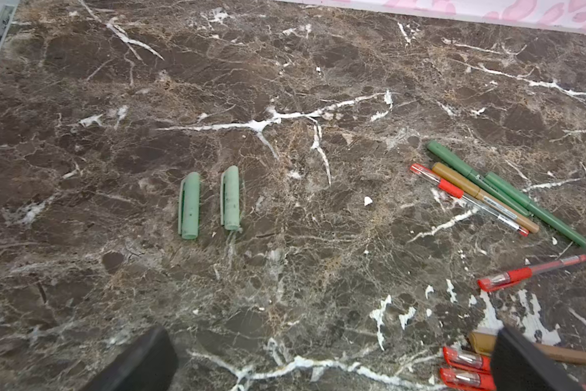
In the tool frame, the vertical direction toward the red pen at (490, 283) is down.
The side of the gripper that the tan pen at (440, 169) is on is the right.
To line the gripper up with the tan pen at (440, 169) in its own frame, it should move 13 centimeters to the right and 11 centimeters down.
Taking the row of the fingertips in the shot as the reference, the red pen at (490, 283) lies above it.
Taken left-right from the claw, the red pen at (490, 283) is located 16 centimeters to the right.
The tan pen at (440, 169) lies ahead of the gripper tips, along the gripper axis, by 28 centimeters.
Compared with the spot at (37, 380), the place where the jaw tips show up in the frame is higher.
